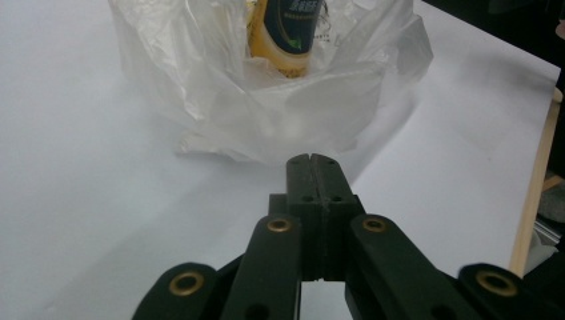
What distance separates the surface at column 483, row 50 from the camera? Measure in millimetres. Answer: about 416 millimetres
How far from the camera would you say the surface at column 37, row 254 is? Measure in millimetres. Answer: about 136 millimetres
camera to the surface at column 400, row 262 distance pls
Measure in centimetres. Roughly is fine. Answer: about 6 centimetres
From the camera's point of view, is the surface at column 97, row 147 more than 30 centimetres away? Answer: no
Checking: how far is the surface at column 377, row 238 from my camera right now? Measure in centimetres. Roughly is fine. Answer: about 7 centimetres
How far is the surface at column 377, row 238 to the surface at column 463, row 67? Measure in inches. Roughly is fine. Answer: about 15 inches
